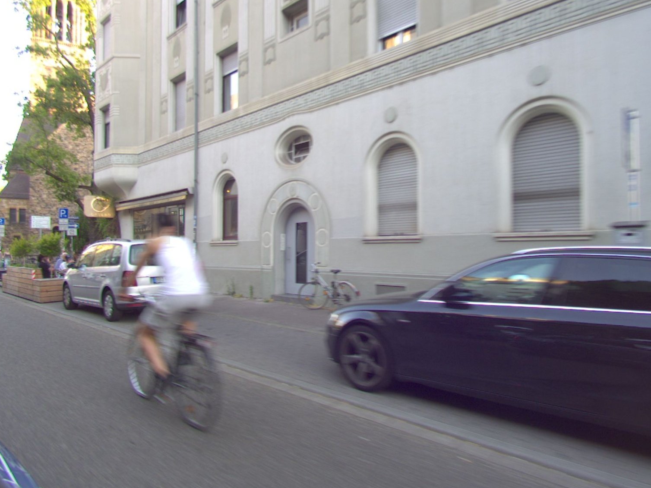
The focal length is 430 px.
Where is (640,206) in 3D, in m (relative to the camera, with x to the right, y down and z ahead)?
(4.26, -0.50, 5.68)

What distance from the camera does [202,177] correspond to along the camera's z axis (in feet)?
45.9

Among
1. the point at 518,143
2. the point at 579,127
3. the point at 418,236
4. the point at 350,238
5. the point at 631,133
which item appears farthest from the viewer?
the point at 350,238

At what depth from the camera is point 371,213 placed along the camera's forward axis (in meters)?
9.30

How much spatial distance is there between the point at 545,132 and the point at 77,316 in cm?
1019

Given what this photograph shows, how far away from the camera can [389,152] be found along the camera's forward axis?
924cm

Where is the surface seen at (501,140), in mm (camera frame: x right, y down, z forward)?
(3031, -1732, 7297)

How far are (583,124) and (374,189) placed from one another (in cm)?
411

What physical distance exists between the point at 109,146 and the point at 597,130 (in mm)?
17299

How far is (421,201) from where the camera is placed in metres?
8.37

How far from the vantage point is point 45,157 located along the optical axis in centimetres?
3148

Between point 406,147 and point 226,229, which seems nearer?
point 406,147

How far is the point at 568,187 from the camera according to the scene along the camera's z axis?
675 centimetres

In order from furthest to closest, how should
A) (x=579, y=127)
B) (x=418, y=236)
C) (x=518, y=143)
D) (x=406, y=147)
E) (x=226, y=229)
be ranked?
(x=226, y=229) > (x=406, y=147) > (x=418, y=236) > (x=518, y=143) > (x=579, y=127)

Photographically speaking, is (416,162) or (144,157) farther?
(144,157)

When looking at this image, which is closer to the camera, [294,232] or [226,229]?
[294,232]

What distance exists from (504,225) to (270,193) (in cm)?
637

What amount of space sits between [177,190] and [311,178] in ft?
22.1

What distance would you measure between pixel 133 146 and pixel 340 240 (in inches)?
461

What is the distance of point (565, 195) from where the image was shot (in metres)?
6.76

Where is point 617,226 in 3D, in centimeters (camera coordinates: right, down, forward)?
(380, -22, 548)

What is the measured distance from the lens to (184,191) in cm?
1476

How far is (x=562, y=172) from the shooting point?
6.81 m
